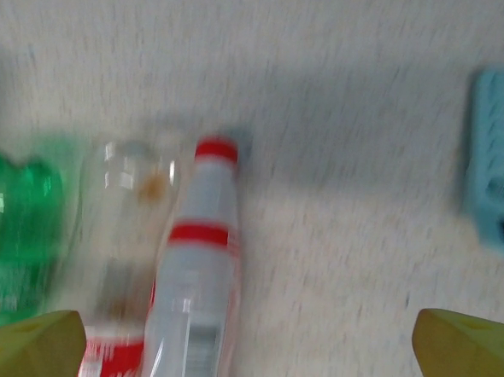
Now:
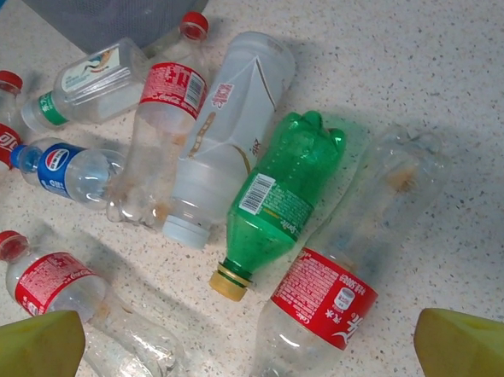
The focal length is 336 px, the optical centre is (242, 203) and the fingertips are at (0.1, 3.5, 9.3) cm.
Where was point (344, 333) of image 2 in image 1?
out of view
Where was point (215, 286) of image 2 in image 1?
out of view
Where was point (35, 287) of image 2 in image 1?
out of view
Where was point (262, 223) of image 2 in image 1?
out of view
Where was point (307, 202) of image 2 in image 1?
[21, 259]
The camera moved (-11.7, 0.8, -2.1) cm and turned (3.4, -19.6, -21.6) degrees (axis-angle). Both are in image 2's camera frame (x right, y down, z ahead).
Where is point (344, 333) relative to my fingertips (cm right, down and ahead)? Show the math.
In image 1: out of view, so can't triangulate
Depth by eye: about 21.6 cm
Right of the camera = (x - centre x) * depth / focal length = (344 - 242) * 21.6 / 336 = 6.6 cm
Down from the camera = (y - centre y) * depth / focal length = (333 - 203) * 21.6 / 336 = 8.4 cm
From the fingertips = (right, down, depth) - fingertips = (6.6, 8.4, 21.6) - (0.1, 3.5, 9.3) = (6.5, 4.9, 12.3) cm
Between the fingers? no
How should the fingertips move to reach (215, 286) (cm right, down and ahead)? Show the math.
In image 1: out of view, so can't triangulate
Depth by eye: about 25.8 cm
Right of the camera = (x - centre x) * depth / focal length = (215 - 242) * 25.8 / 336 = -2.1 cm
Down from the camera = (y - centre y) * depth / focal length = (286 - 203) * 25.8 / 336 = 6.4 cm
From the fingertips = (right, down, depth) - fingertips = (-2.1, 6.4, 25.8) - (0.1, 3.5, 9.3) = (-2.2, 2.9, 16.5) cm
Between the fingers? no
